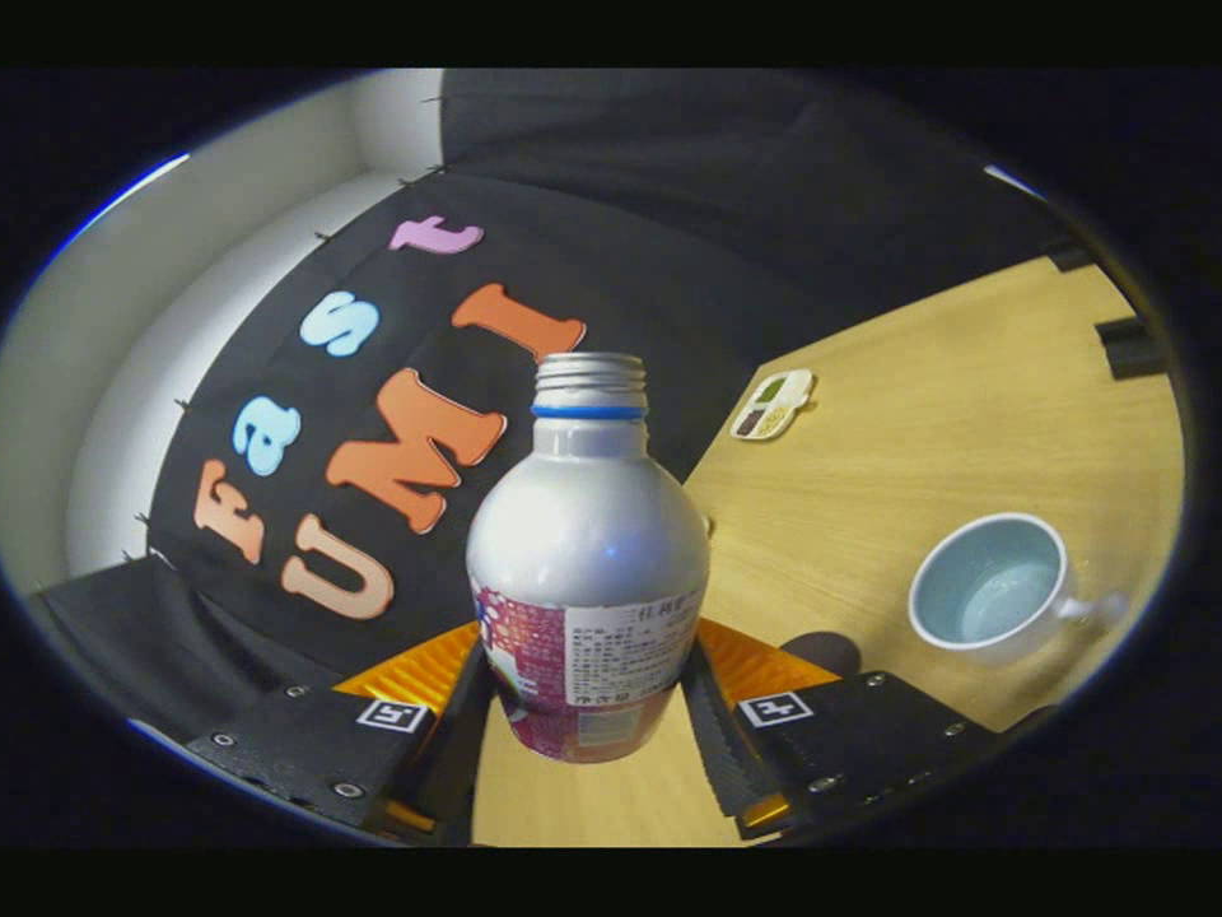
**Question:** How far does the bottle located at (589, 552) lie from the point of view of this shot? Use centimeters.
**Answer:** Estimated at 9 cm.

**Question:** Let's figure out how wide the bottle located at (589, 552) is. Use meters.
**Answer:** Around 0.06 m across.

